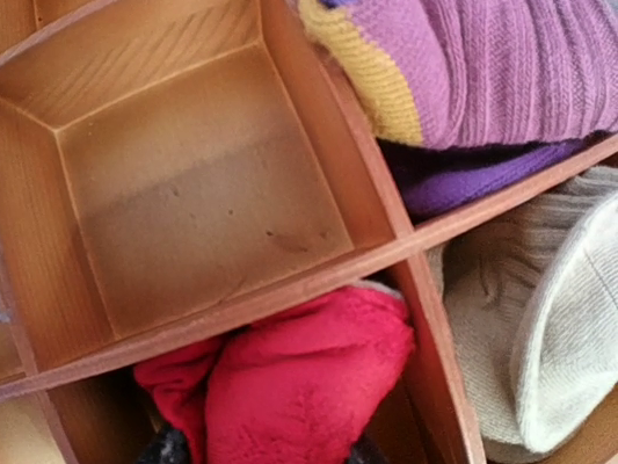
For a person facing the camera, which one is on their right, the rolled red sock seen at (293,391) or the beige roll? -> The rolled red sock
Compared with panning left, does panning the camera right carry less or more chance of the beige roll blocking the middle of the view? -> More
